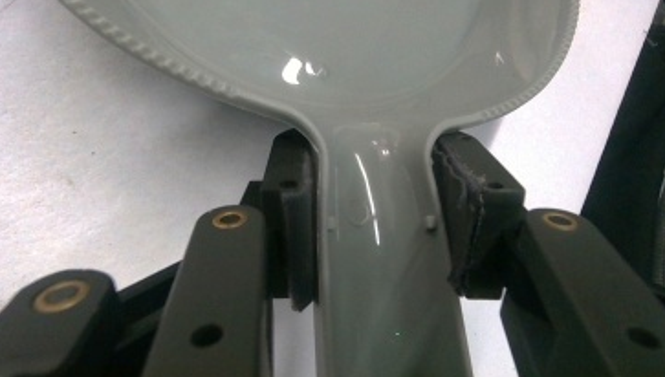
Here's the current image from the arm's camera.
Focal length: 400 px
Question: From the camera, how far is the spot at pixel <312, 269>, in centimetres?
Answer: Around 8.7 centimetres.

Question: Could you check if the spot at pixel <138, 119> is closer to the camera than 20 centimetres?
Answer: yes

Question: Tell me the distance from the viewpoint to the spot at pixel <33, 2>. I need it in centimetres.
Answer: The spot at pixel <33, 2> sits about 11.8 centimetres away.

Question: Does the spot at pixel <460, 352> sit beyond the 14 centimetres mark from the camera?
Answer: no

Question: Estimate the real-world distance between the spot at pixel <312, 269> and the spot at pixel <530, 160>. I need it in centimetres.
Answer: approx 11.6 centimetres

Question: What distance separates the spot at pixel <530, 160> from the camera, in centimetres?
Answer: I'd say 16.0 centimetres.

